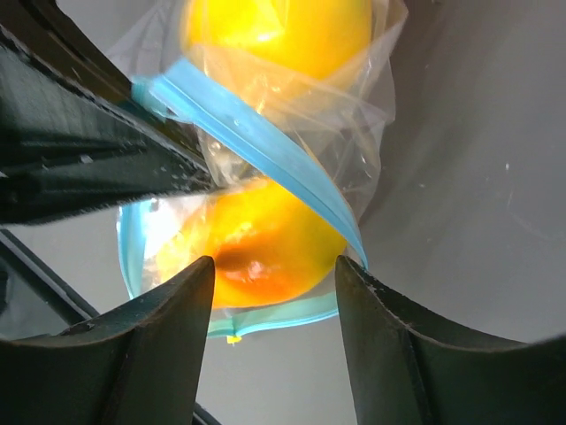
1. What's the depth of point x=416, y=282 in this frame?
Close to 0.173 metres.
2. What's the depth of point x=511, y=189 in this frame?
Close to 0.147 metres.
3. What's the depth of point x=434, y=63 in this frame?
Close to 0.148 metres.
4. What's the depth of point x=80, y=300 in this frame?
Close to 0.309 metres.
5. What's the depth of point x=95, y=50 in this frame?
Close to 0.119 metres.
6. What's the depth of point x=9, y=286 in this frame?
Close to 0.352 metres.
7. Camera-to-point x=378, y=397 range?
The camera is 0.087 metres from point x=378, y=397.
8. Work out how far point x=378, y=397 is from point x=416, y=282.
Straight line: 0.098 metres.
